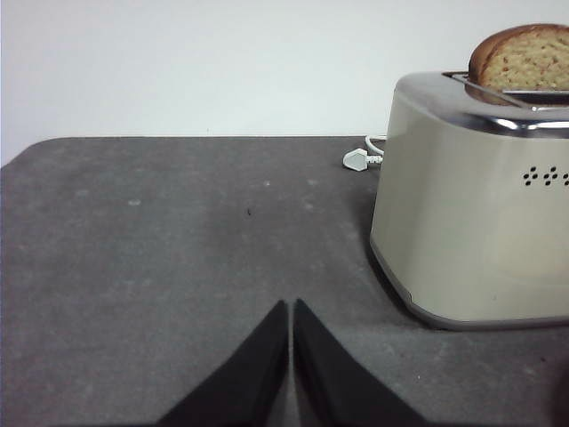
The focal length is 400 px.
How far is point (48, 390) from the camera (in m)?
0.279
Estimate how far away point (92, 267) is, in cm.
39.9
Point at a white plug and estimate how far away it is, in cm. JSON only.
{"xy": [356, 161], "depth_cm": 63.0}
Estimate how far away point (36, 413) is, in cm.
26.4
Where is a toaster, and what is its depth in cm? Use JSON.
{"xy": [480, 205], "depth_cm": 26.7}
